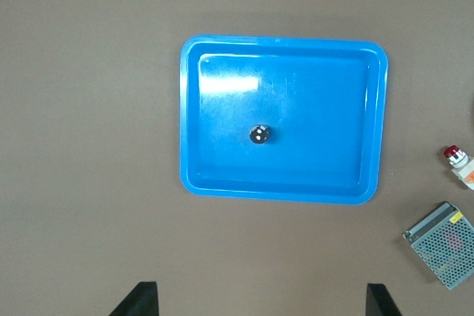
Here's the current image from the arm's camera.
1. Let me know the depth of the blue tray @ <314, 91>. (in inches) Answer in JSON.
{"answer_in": 23.6}
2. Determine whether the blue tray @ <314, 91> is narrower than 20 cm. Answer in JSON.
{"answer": false}
